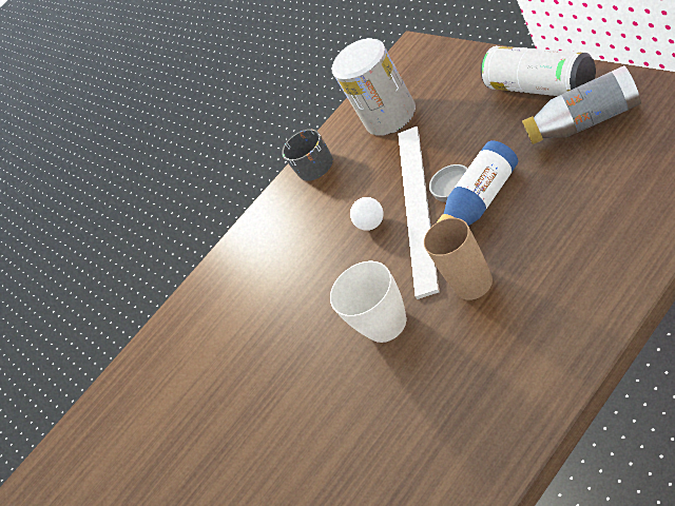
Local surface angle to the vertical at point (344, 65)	90°
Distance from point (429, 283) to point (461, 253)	9.6 cm
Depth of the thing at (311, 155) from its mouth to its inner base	4.1 cm
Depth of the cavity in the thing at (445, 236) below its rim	7.8 cm
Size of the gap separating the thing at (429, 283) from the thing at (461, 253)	1.7 cm
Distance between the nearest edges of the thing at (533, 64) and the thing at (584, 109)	0.7 cm
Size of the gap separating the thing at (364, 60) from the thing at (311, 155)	5.6 cm
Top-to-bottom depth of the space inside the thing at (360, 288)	6.3 cm
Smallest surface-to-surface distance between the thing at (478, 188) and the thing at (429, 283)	1.6 cm
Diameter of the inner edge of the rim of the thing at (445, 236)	4.7 cm
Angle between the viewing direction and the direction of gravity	49°
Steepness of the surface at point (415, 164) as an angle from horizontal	1°
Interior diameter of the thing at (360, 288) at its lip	6.8 cm
